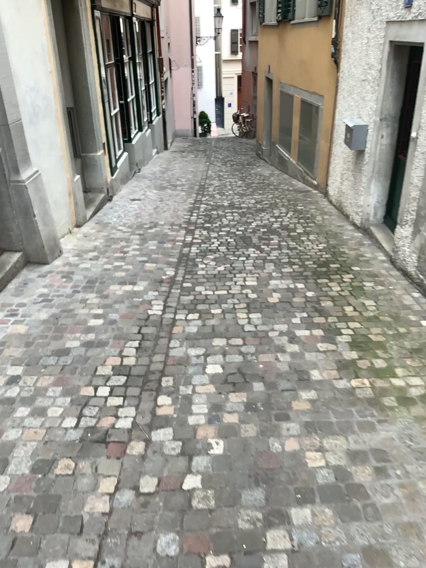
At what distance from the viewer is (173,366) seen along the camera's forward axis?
2.91 meters

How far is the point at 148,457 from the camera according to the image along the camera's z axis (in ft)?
7.16

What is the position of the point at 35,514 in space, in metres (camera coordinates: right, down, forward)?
(-0.70, 0.93, 1.88)

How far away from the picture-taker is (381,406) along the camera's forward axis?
2.44 metres

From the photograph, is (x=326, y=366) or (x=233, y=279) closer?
(x=326, y=366)

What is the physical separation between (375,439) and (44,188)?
3.76 metres

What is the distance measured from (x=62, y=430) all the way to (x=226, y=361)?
1.04 m

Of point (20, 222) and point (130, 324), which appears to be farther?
point (20, 222)

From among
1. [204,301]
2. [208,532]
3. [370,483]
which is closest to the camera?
[208,532]

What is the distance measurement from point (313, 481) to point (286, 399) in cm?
57

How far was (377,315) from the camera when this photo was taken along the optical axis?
3453 mm

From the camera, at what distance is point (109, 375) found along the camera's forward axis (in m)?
2.81

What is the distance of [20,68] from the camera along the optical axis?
426 centimetres

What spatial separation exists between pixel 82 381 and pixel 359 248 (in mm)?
3326

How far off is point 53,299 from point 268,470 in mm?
2384

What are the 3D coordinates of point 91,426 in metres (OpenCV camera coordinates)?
(-0.60, 0.74, 2.38)

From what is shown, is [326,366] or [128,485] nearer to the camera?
[128,485]

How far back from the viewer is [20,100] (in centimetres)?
411

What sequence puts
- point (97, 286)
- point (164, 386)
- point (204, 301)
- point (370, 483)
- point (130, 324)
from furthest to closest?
point (97, 286), point (204, 301), point (130, 324), point (164, 386), point (370, 483)

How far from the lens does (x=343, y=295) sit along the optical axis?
382cm

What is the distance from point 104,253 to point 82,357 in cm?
203

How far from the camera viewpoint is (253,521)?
183cm

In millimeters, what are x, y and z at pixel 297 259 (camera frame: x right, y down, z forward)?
(837, -179, 4684)
